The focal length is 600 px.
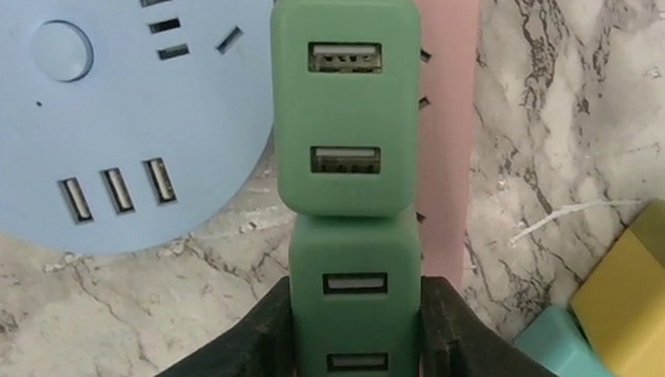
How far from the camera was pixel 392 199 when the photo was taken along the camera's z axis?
11.3 cm

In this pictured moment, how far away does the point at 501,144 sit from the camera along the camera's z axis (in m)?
0.18

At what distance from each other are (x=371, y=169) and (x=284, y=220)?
8.5cm

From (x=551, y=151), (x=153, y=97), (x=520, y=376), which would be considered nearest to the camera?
(x=520, y=376)

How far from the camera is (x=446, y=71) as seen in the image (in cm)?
14.6

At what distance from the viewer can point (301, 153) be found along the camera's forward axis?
0.11 m

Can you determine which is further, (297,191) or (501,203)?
(501,203)

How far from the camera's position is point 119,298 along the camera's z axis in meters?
0.21

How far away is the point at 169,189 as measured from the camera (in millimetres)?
163

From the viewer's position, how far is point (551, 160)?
17.8cm

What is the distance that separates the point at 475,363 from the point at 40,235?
0.13m

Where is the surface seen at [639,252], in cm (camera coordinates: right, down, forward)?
(9.0, 1.8, 16.6)

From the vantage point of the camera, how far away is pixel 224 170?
15.9cm

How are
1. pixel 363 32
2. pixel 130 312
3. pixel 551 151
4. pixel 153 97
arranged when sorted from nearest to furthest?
1. pixel 363 32
2. pixel 153 97
3. pixel 551 151
4. pixel 130 312

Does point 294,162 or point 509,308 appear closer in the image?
point 294,162

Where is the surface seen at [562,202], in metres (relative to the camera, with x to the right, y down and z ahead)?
(0.072, 0.004, 0.182)

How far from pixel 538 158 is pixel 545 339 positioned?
0.06 m

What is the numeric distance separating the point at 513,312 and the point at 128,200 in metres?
0.12

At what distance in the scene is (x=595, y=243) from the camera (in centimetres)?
18.5

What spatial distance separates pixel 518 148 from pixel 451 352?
10.0cm

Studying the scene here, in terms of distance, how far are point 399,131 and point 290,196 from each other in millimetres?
24

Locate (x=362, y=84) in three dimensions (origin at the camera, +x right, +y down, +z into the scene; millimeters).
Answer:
(5, -18, 106)

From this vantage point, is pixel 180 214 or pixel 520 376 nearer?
pixel 520 376
